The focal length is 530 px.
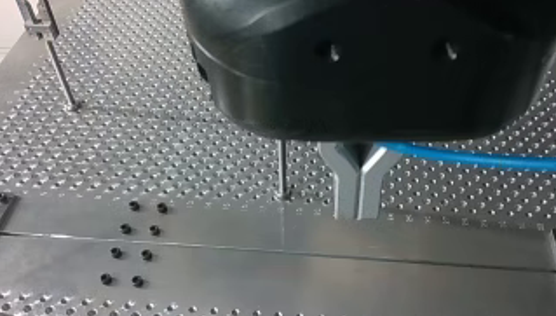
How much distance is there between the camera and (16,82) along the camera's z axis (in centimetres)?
73.8

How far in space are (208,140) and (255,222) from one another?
0.462 ft

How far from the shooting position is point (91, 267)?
53.3 centimetres

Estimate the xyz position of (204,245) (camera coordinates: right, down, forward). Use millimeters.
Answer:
(-75, 90, 548)

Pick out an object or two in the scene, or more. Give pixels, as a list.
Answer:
- small forked clip [35,7]

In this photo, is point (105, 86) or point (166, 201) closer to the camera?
point (166, 201)

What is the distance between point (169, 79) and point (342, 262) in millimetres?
367

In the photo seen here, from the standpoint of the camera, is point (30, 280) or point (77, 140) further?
point (77, 140)

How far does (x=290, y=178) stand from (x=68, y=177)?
25.0 cm

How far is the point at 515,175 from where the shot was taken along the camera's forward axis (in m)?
0.603

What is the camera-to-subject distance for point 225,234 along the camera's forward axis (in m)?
0.557

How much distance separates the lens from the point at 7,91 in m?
0.726

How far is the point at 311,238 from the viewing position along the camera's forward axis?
1.805 feet

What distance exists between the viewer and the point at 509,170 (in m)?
0.608

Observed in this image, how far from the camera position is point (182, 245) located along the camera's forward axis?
550 millimetres

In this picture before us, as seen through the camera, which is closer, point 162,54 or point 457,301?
point 457,301

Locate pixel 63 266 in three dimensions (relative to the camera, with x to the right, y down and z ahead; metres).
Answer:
(-0.210, 0.106, 0.536)

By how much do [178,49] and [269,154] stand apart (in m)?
0.254
